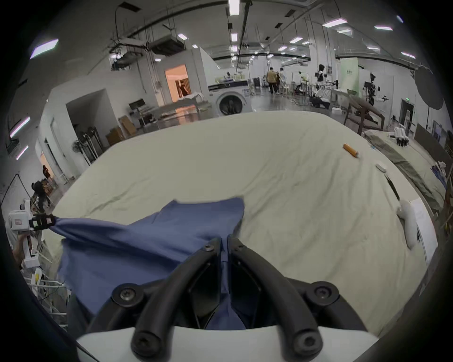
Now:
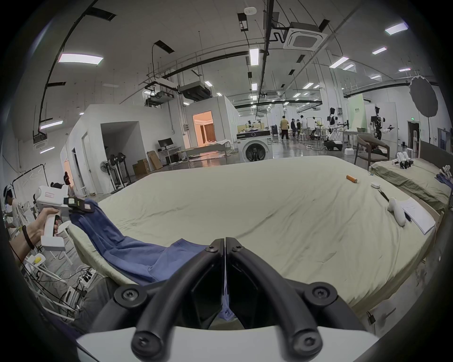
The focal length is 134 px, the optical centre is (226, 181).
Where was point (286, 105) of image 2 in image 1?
[270, 57]
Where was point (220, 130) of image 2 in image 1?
[196, 84]
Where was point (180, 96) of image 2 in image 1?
[149, 53]
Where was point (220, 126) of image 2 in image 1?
[195, 80]
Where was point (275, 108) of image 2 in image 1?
[258, 61]
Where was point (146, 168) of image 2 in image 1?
[120, 136]
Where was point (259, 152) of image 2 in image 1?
[236, 104]
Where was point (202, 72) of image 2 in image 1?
[174, 26]
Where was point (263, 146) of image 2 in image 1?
[240, 98]
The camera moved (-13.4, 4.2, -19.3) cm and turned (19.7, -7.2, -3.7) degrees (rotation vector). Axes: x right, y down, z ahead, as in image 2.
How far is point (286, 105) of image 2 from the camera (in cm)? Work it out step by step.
Same point in image 1: (270, 57)
Lens distortion: too large to triangulate
Depth by eye ≈ 707.9 cm
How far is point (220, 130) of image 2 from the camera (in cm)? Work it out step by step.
Same point in image 1: (196, 84)
Lens distortion: too large to triangulate
Depth by eye ≈ 693.9 cm
